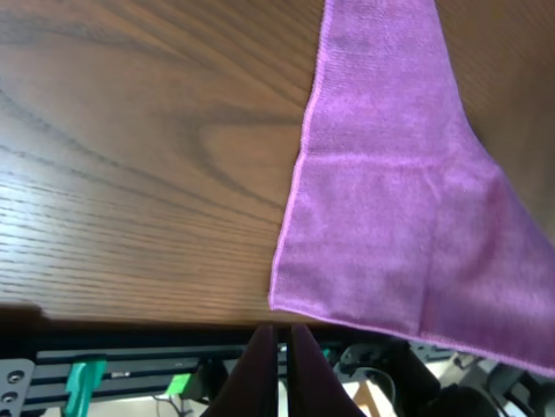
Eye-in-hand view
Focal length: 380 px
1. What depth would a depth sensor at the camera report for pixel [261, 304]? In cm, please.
Approximately 35.3 cm.
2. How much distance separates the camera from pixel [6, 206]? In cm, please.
Approximately 20.9 cm.
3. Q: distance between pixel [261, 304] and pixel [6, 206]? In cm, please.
Approximately 21.9 cm.
